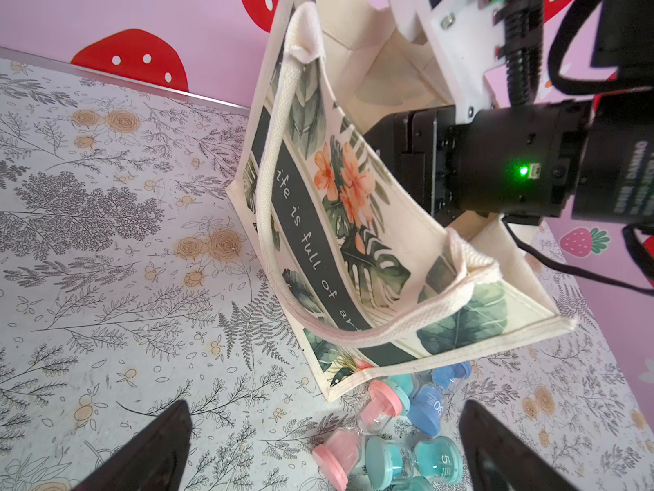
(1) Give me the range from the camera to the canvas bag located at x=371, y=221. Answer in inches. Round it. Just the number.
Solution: 6
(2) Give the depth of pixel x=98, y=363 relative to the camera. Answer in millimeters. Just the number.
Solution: 263
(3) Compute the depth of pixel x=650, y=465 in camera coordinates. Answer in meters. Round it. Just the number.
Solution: 0.43
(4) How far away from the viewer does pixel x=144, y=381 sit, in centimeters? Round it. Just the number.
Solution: 27
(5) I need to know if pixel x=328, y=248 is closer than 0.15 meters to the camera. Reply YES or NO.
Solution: NO
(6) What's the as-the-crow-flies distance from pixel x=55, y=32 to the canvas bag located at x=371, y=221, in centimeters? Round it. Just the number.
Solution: 52
